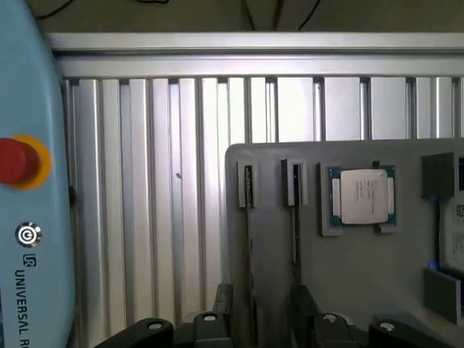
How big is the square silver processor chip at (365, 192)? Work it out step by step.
Real size ~ 4.2 cm
Opposite edges: (365, 169), (366, 223)
Size in the image = sqrt((366 - 365)**2 + (223 - 169)**2) = 54 px
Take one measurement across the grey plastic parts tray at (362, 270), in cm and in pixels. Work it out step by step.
Real size ~ 17.2 cm
Opposite edges: (228, 256), (435, 251)
Size in the image = sqrt((435 - 228)**2 + (256 - 251)**2) = 207 px
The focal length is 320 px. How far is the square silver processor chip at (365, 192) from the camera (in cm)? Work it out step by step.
Distance from the camera = focal length * real size / size in the image = 320 * 4.2 / 54 = 24.9 cm
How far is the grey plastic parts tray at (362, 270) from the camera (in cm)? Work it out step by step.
Distance from the camera = focal length * real size / size in the image = 320 * 17.2 / 207 = 26.6 cm
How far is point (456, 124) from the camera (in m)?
0.272
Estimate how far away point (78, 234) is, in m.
0.256
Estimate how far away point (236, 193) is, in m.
0.256
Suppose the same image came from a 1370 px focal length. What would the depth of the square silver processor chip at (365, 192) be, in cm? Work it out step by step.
Distance from the camera = focal length * real size / size in the image = 1370 * 4.2 / 54 = 106.6 cm
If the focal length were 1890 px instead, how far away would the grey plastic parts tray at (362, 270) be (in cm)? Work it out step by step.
Distance from the camera = focal length * real size / size in the image = 1890 * 17.2 / 207 = 157.0 cm
